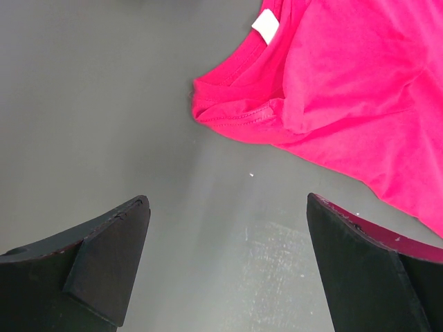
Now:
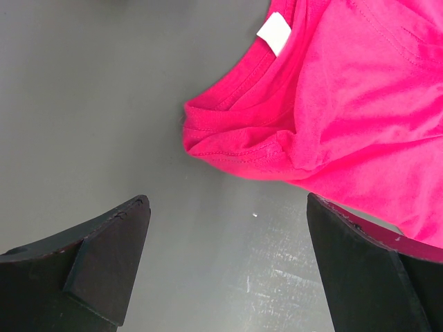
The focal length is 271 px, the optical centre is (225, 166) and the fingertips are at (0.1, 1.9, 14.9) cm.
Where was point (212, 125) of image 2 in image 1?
[217, 97]
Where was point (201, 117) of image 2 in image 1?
[208, 91]
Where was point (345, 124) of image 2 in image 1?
[324, 100]
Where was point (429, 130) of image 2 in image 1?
[391, 106]
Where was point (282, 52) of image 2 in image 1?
[272, 42]
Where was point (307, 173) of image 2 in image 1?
[294, 138]
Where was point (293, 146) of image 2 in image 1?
[283, 110]
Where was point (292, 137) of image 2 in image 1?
[282, 102]
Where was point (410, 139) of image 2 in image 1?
[376, 113]
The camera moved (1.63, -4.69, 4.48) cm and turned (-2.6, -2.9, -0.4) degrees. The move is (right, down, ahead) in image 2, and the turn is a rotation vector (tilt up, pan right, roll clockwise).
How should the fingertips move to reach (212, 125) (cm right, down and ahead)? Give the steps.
In image 1: (217, 97)
Lens distortion: small
With the camera's turn undone = (217, 97) rotated by (2.6, 2.9, 0.4) degrees = (231, 84)
Shift in y = 84 − 125 = -41 px
Pixels from centre = 84 − 166 = -82 px
Depth = (focal length × move down − pixels from centre × move ahead) ÷ shift = (271 × (-4.69) − (-82) × 4.48) ÷ (-41) = (-1270.99 − (-367.36)) ÷ (-41) = -903.63 ÷ (-41) = 22.0 cm
Right of the camera = (x − centre x) × depth ÷ focal length = (212 − 225) × 22.0 ÷ 271 = -1.1 cm
Down from the camera = (y − centre y) × depth ÷ focal length = (125 − 166) × 22.0 ÷ 271 = -3.3 cm
From the fingertips = (right, down, depth) − fingertips = (-1.1, -3.3, 22.0) − (0.1, 1.9, 14.9) = (-1.2, -5.2, 7.1) cm
Between the fingers? no
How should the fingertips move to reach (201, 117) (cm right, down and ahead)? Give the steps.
In image 1: (208, 91)
Lens distortion: small
With the camera's turn undone = (208, 91) rotated by (2.6, 2.9, 0.4) degrees = (222, 78)
Shift in y = 78 − 117 = -39 px
Pixels from centre = 78 − 166 = -88 px
Depth = (focal length × move down − pixels from centre × move ahead) ÷ shift = (271 × (-4.69) − (-88) × 4.48) ÷ (-39) = (-1270.99 − (-394.24)) ÷ (-39) = -876.75 ÷ (-39) = 22.5 cm
Right of the camera = (x − centre x) × depth ÷ focal length = (201 − 225) × 22.5 ÷ 271 = -2.0 cm
Down from the camera = (y − centre y) × depth ÷ focal length = (117 − 166) × 22.5 ÷ 271 = -4.1 cm
From the fingertips = (right, down, depth) − fingertips = (-2.0, -4.1, 22.5) − (0.1, 1.9, 14.9) = (-2.1, -6.0, 7.6) cm
Between the fingers? no
